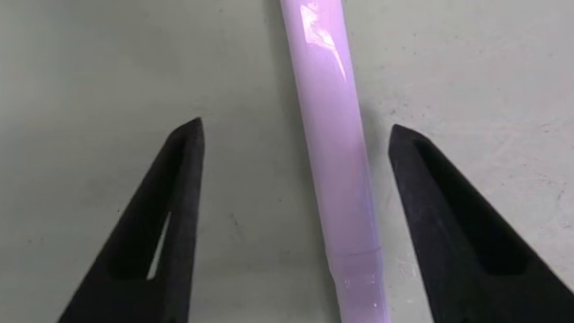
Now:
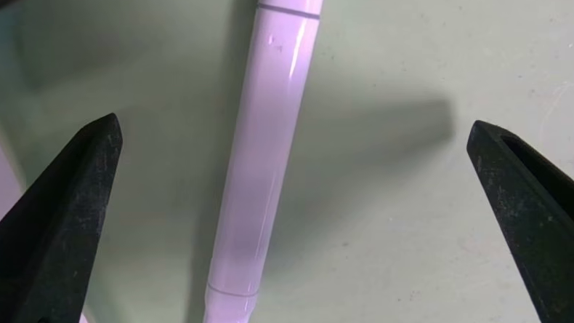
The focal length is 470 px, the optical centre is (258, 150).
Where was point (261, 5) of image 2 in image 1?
moved
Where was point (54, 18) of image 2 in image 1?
out of view
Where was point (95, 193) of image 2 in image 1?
on the gripper
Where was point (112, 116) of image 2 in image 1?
on the gripper
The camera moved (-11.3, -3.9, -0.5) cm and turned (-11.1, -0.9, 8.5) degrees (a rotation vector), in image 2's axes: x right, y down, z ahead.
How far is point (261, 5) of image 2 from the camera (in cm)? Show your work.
Same point in image 1: it moved, so can't triangulate
Estimated depth: about 11.6 cm
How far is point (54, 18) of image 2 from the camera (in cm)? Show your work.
Same point in image 1: out of view, so can't triangulate
Estimated depth: about 12.7 cm
